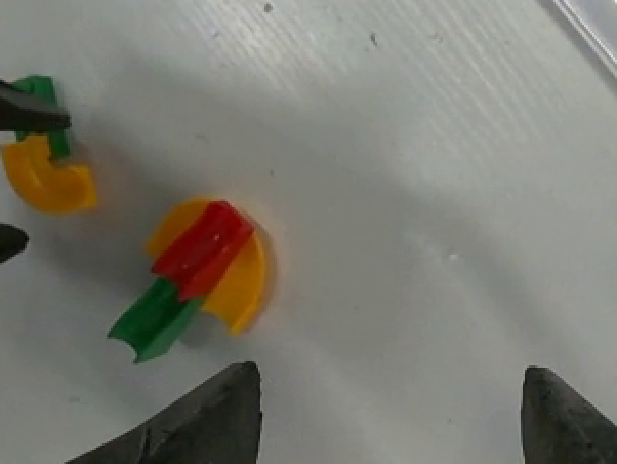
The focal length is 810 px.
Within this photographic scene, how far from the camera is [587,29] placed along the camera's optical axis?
0.782ft

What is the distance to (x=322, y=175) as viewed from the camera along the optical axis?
290mm

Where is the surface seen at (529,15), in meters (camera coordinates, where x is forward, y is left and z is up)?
(0.253, -0.070, 0.069)

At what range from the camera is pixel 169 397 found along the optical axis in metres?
0.33

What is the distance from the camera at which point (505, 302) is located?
0.867 feet

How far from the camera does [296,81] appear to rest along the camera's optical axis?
0.29 m

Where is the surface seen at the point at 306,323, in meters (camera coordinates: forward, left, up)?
(0.298, 0.000, -0.034)

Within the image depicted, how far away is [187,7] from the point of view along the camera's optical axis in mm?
307

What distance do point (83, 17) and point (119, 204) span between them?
0.07m

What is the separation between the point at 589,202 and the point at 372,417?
0.360 feet

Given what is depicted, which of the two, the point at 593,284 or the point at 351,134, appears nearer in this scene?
the point at 593,284

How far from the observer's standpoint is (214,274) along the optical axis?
294 millimetres

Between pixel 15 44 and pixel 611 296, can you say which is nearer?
pixel 611 296

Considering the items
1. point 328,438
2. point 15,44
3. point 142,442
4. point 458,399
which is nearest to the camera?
point 142,442

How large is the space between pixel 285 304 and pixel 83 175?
0.303ft

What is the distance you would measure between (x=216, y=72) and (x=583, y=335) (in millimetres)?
161

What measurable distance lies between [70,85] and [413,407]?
18.3 centimetres

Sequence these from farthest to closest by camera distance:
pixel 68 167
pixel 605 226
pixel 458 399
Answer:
1. pixel 68 167
2. pixel 458 399
3. pixel 605 226

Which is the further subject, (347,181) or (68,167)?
(68,167)

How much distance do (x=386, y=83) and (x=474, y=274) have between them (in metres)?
0.07

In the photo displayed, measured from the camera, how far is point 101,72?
32.7cm

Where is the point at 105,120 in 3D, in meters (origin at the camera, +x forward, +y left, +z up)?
(0.328, 0.077, 0.043)

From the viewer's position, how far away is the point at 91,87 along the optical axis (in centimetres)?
33.0
